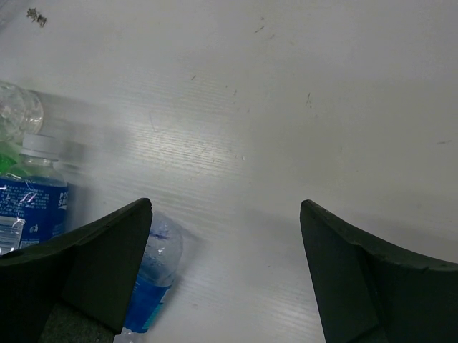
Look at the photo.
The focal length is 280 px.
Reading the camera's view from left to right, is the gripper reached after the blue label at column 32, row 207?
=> Yes
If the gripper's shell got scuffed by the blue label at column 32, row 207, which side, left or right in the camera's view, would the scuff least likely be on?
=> Right
